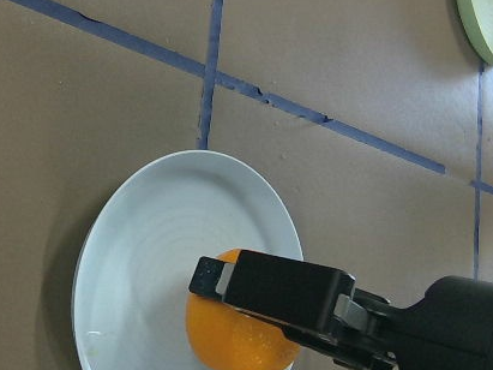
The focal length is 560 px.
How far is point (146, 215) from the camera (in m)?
0.351
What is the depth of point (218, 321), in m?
0.303
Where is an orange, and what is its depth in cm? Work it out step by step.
Location: (241, 353)
Edges: (188, 322), (286, 366)
Apparent span = sqrt((286 - 188)^2 + (366 - 322)^2) = 107 px
True span ≈ 5.9 cm
Depth = focal length * true span / apparent span = 560 * 5.9 / 107 = 30.9 cm
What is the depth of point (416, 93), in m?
0.560
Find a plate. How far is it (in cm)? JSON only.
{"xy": [139, 284], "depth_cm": 34.5}
